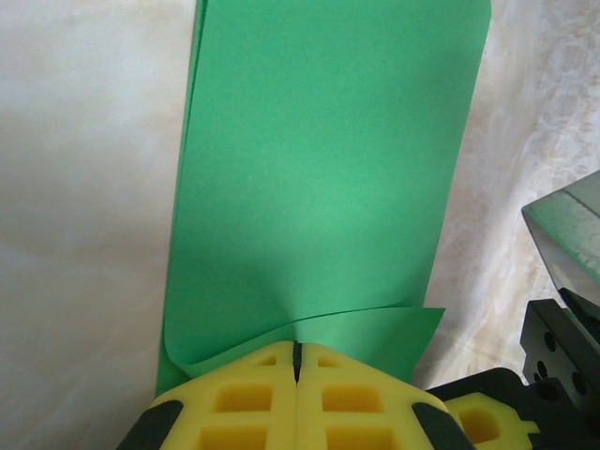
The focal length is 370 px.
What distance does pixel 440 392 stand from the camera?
0.124 metres

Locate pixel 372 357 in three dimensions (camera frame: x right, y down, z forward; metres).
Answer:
(0.028, 0.045, 0.129)

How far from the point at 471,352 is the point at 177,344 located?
17.8cm

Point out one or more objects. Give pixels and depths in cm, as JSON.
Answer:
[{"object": "thin bright green paper sheet", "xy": [319, 187], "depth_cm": 9.5}]

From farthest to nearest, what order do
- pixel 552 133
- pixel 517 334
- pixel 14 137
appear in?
pixel 517 334 → pixel 552 133 → pixel 14 137

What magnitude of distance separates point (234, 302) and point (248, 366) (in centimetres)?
1.4

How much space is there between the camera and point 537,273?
10.56 inches

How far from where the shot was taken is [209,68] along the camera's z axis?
0.067 metres

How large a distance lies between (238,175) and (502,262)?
185mm

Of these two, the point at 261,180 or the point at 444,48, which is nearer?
the point at 261,180

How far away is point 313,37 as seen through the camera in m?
0.083

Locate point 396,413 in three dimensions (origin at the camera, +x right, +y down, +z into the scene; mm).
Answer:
(17, 31, 60)

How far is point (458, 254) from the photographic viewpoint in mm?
160

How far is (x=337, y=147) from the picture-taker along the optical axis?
97 mm

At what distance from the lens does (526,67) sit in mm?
174

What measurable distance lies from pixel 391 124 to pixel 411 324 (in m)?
0.078

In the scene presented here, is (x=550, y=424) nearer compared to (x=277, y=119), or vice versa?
(x=277, y=119)

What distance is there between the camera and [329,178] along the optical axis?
97 mm
